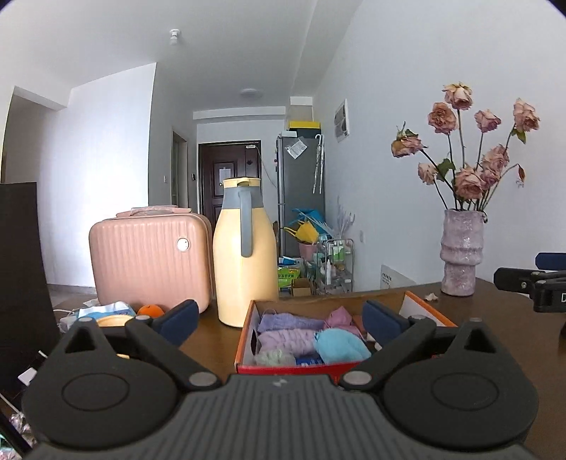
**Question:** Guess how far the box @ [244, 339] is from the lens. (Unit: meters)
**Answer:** Around 0.340 m

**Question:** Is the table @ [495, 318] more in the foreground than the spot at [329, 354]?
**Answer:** No

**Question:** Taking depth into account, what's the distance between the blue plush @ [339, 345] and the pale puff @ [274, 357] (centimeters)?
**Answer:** Around 9.0 cm

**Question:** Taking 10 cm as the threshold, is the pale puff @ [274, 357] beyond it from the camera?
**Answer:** Yes

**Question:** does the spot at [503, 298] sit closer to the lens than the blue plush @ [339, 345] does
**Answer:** No

